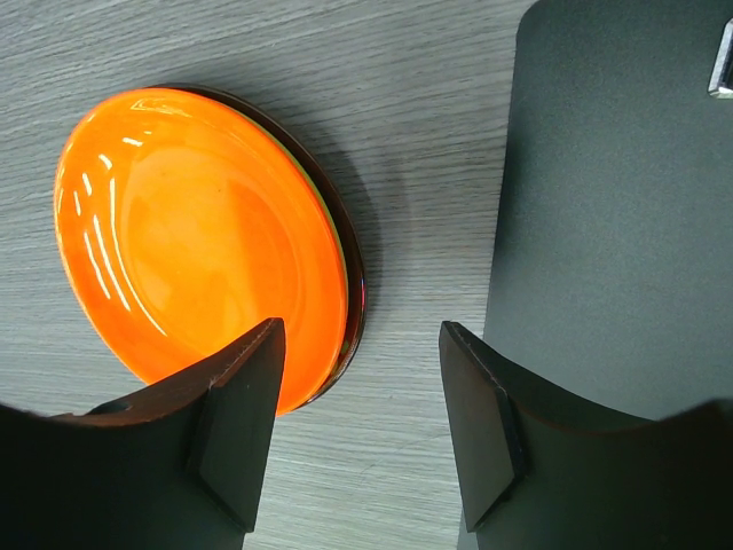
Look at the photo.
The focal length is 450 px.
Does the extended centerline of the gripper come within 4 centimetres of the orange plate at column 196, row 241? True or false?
False
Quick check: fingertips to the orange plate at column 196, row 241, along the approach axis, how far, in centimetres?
About 6.3 centimetres
